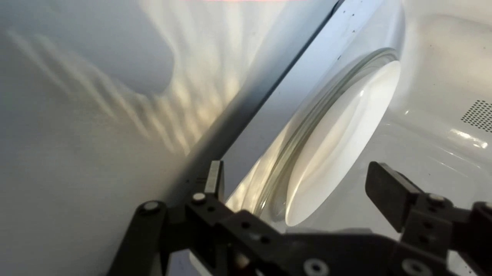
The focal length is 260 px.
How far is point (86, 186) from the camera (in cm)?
15.1
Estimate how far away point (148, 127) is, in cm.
16.1
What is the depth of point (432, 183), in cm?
38.4
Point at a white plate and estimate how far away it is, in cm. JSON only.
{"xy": [320, 171], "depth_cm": 29.2}
